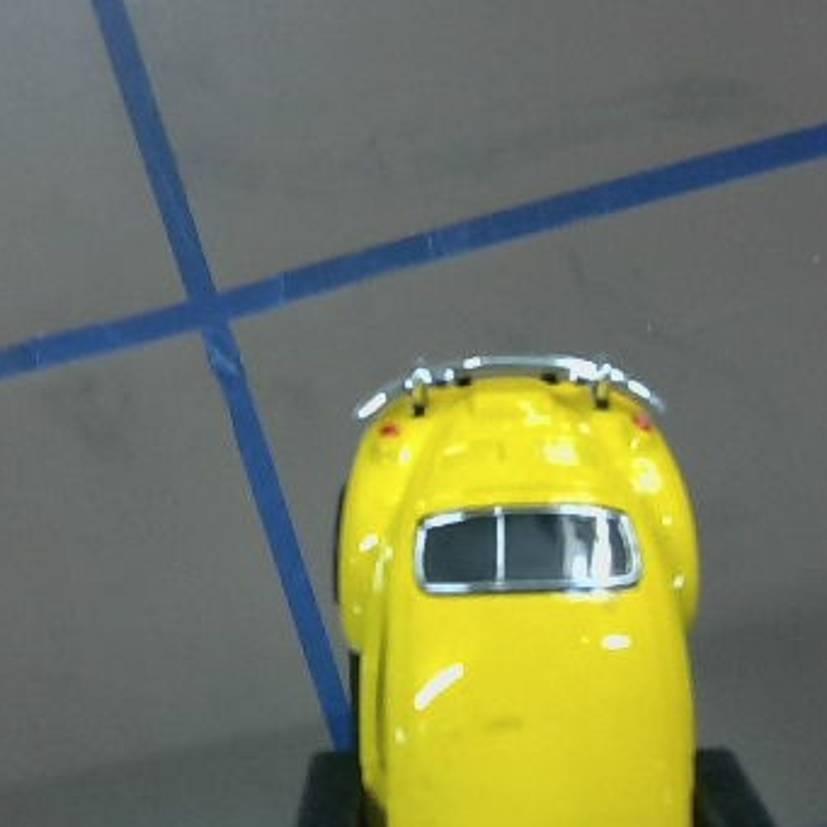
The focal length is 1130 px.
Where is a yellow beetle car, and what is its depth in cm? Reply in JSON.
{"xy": [517, 546], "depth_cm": 13.2}
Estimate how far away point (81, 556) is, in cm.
39.5
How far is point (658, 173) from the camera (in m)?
0.351
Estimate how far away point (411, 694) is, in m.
0.128
